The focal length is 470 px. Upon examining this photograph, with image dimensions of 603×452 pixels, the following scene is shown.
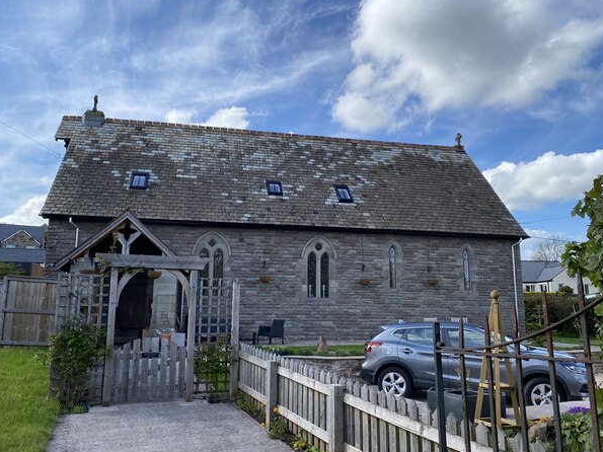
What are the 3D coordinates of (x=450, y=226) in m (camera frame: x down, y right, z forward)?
(0.02, 6.15, 19.63)

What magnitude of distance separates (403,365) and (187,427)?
4.62m

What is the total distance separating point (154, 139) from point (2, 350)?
10281 millimetres

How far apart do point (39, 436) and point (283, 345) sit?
32.9 feet

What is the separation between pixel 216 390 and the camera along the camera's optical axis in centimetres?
932

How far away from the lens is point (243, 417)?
26.3 feet

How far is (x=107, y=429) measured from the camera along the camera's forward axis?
7209 mm

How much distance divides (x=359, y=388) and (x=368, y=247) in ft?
44.6

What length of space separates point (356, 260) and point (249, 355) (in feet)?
34.6

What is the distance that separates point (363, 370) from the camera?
33.4ft

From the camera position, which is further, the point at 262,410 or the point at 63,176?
the point at 63,176

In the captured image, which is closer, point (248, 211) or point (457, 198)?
point (248, 211)

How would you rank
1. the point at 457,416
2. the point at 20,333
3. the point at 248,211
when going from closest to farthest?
the point at 457,416 < the point at 20,333 < the point at 248,211

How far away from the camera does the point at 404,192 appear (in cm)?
2095

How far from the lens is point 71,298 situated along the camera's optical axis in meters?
8.89

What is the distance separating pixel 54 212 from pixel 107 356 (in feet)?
30.8

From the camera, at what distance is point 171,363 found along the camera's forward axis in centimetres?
924

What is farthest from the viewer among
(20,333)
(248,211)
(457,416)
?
(248,211)

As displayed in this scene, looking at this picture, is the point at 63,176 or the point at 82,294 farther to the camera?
the point at 63,176

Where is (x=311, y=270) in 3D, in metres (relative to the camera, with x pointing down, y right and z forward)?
(1.72, 0.40, 18.50)

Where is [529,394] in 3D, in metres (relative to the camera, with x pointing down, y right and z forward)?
(3.16, 4.27, 8.87)

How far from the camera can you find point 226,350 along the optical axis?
9497mm

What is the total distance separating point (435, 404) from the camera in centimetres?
577
